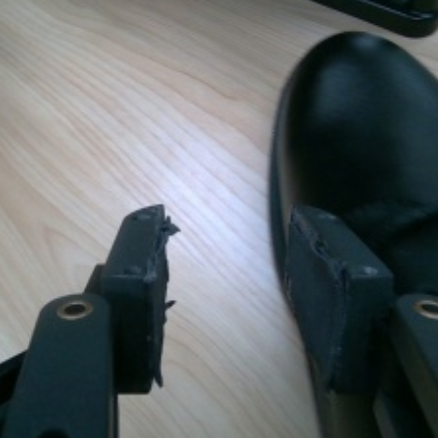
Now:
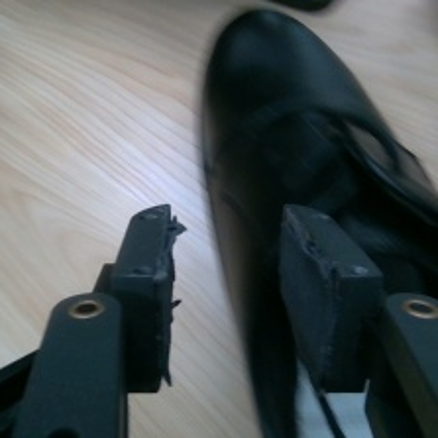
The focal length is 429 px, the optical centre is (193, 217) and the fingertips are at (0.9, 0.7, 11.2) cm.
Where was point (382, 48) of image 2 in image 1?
out of view
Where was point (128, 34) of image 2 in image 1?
[184, 44]
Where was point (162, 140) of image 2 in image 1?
[219, 180]
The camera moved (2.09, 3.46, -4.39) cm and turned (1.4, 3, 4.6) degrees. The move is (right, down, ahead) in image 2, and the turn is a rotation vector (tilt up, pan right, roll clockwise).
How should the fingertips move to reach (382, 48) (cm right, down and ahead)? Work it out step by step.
In image 1: out of view, so can't triangulate
Depth by eye ≈ 27.1 cm
Right of the camera = (x − centre x) × depth / focal length = (382 − 193) × 27.1 / 429 = 11.9 cm
Down from the camera = (y − centre y) × depth / focal length = (48 − 217) × 27.1 / 429 = -10.7 cm
From the fingertips = (right, down, depth) − fingertips = (11.9, -10.7, 27.1) − (0.9, 0.7, 11.2) = (11.0, -11.4, 15.9) cm
Between the fingers? no
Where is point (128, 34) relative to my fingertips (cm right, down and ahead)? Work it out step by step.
In image 1: (184, 44)
Lens distortion: small
With the camera's turn undone = (184, 44) rotated by (-1.4, -3, -4.6) degrees = (148, 58)
Parallax in y = 58 − 34 = 24 px
Pixels from centre = 58 − 217 = -159 px
Depth = (focal length × move down − pixels from centre × move ahead) / parallax = (429 × 3.46 − (-159) × (-4.39)) / 24 = (1484.34 − 698.01) / 24 = 786.33 / 24 = 32.8 cm
Right of the camera = (x − centre x) × depth / focal length = (128 − 193) × 32.8 / 429 = -5.0 cm
Down from the camera = (y − centre y) × depth / focal length = (34 − 217) × 32.8 / 429 = -14.0 cm
From the fingertips = (right, down, depth) − fingertips = (-5.0, -14.0, 32.8) − (0.9, 0.7, 11.2) = (-5.9, -14.7, 21.6) cm
Between the fingers? no
